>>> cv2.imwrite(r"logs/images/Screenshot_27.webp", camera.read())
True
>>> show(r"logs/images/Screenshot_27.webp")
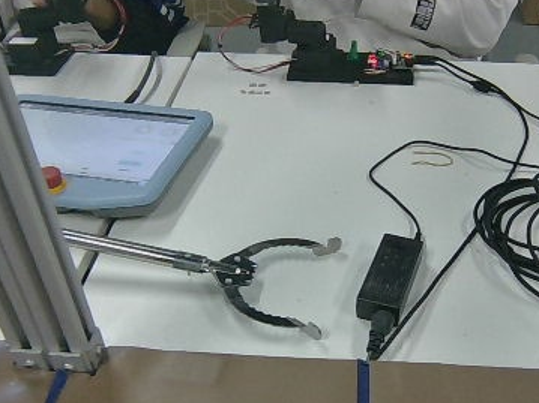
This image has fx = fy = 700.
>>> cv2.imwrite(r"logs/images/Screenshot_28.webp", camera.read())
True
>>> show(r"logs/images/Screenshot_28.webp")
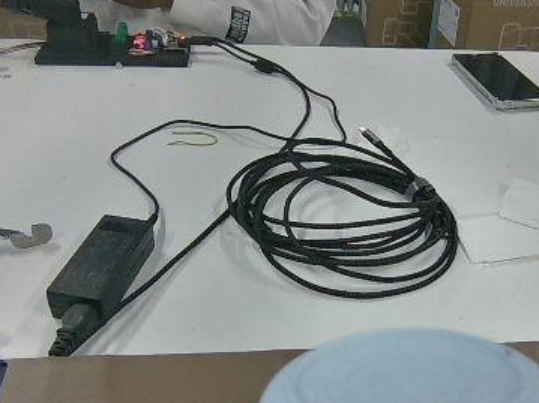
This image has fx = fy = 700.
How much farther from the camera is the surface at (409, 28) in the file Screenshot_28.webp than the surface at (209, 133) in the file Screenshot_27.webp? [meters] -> 1.893
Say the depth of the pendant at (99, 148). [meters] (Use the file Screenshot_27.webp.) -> 0.918
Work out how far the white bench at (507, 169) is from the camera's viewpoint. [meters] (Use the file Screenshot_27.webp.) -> 0.881
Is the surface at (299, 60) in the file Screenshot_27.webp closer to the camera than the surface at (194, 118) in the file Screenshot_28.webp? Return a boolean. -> False
